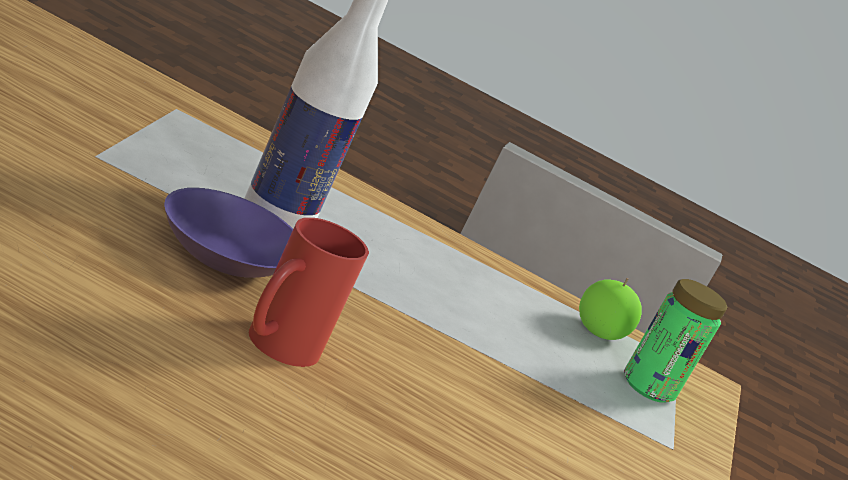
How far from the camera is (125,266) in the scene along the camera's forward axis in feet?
3.814

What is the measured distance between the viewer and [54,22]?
161.7cm

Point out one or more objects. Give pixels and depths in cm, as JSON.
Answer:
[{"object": "jar", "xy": [675, 341], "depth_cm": 135.6}, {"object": "bowl", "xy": [227, 231], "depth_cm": 129.5}]

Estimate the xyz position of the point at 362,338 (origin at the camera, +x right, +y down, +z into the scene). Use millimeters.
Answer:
(-57, 92, 1234)

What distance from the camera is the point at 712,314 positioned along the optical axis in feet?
4.414

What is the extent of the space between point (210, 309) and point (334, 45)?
284mm

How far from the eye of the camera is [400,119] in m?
5.087

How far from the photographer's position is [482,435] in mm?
1169

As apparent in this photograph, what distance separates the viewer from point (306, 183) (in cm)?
130.1

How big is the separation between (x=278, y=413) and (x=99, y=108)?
1.746 feet

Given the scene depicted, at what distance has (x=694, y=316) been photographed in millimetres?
1346

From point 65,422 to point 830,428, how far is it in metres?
3.626

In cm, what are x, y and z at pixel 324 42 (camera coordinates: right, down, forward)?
(-9.5, -18.9, 126.7)

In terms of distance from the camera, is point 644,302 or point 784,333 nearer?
point 644,302

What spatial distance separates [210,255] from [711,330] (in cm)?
51.8

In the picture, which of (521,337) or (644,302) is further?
(644,302)

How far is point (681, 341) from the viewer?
1354 mm

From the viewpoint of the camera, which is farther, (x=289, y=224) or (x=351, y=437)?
(x=289, y=224)
